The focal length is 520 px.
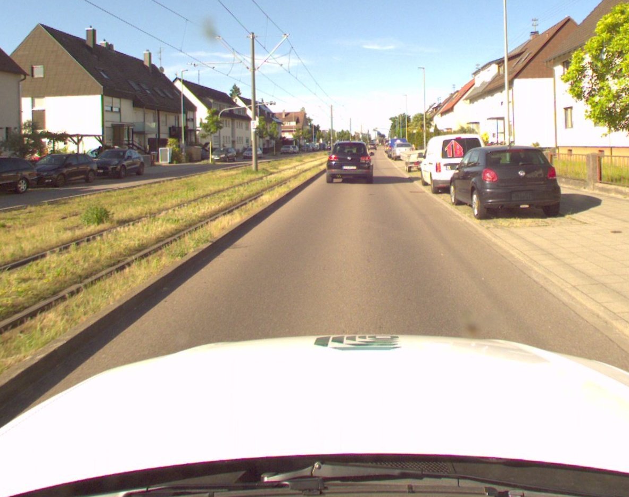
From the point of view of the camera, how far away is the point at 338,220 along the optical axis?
34.8ft

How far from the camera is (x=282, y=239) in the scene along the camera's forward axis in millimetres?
8725

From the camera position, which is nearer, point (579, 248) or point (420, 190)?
point (579, 248)

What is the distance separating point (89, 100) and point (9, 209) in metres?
33.6

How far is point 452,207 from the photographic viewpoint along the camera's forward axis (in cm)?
1232

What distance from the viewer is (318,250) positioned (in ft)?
25.7

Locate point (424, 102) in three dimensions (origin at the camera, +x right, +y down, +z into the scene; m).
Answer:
(10.77, -13.91, 47.97)

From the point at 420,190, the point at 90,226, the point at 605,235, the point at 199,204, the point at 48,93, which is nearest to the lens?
the point at 605,235

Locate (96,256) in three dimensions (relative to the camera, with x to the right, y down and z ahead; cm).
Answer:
(-298, 6, 752)

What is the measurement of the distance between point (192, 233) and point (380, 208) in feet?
16.9

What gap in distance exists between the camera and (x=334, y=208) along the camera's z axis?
12.8m

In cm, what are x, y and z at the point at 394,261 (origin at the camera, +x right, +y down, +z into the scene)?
(107, 15, 693)

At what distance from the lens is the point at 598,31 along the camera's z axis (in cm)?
1111

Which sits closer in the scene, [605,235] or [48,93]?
[605,235]

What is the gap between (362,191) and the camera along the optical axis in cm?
1685

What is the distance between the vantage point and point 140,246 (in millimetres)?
8151

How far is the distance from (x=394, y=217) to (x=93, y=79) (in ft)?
139

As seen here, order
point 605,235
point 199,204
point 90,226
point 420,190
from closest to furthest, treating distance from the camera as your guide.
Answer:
point 605,235 → point 90,226 → point 199,204 → point 420,190

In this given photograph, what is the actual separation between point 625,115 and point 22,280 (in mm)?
14001

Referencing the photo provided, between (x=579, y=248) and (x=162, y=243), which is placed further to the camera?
(x=162, y=243)

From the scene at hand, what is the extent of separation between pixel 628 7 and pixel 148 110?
50.0 m

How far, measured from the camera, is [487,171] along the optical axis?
391 inches

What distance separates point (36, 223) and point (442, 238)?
27.7ft
